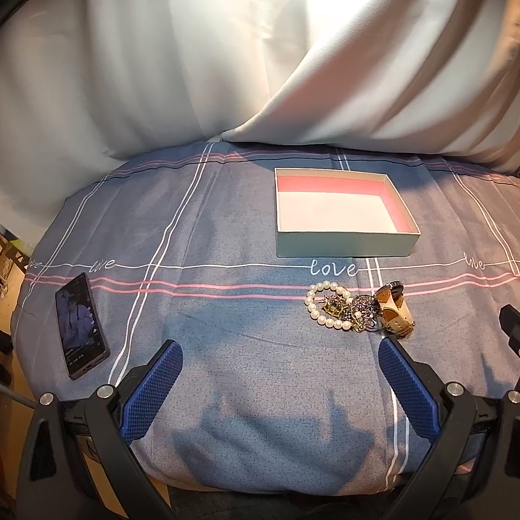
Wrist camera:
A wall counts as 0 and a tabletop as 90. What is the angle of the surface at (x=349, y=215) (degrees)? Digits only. 86
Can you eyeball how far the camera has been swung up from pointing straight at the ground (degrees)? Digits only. 41
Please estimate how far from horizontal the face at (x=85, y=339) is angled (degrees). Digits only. 2
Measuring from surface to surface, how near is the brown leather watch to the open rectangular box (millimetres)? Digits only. 67
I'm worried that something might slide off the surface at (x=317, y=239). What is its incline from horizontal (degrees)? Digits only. 89
